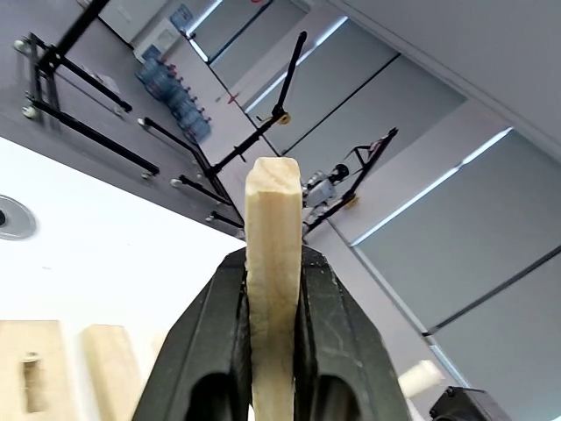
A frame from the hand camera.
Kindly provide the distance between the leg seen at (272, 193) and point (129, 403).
That's roughly 10.1 in.

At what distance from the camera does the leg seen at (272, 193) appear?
Depth: 2.3 in.

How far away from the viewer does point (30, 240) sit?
It's about 10.7 in away.

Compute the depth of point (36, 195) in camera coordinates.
I'd say 12.2 in.

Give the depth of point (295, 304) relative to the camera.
Its depth is about 2.6 in.

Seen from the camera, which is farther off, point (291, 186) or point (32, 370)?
It's point (32, 370).

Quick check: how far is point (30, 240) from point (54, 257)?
1.1 in or so.

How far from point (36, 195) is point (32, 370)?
About 8.6 in.

